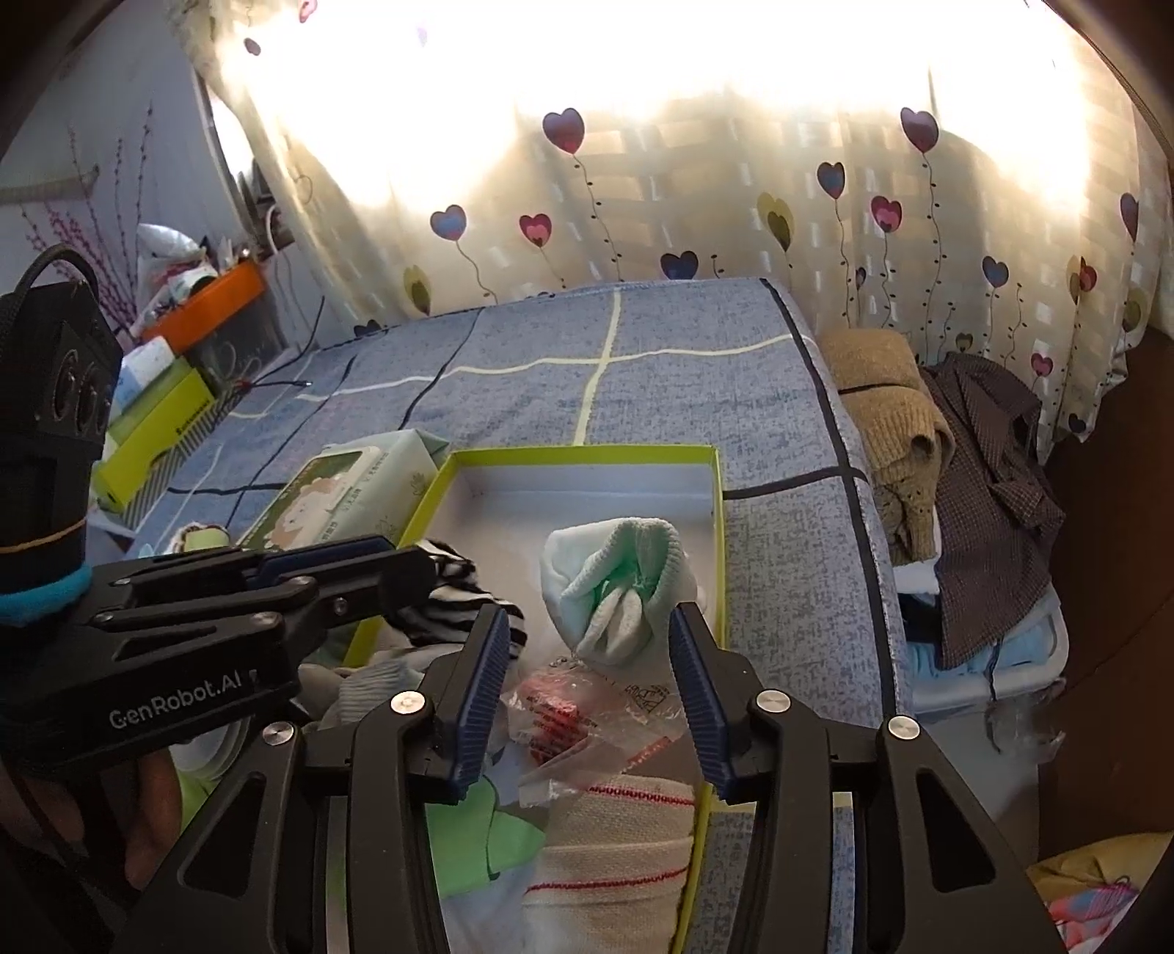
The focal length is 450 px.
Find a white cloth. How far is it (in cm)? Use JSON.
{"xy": [572, 571], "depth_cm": 14.4}
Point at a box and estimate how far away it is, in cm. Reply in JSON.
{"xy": [495, 505], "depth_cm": 26.4}
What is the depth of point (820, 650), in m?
0.158
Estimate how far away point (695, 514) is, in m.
0.231
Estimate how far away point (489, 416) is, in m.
0.336
